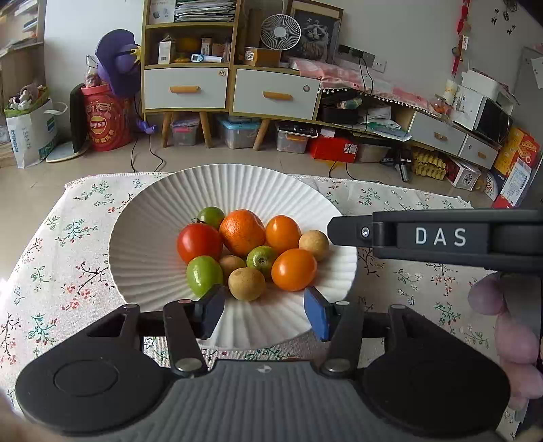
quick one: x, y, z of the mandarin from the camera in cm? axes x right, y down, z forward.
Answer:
(-1.8, 0.0, 20.7)
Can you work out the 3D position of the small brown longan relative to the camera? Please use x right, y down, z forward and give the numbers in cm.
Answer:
(-1.2, 3.5, 17.2)
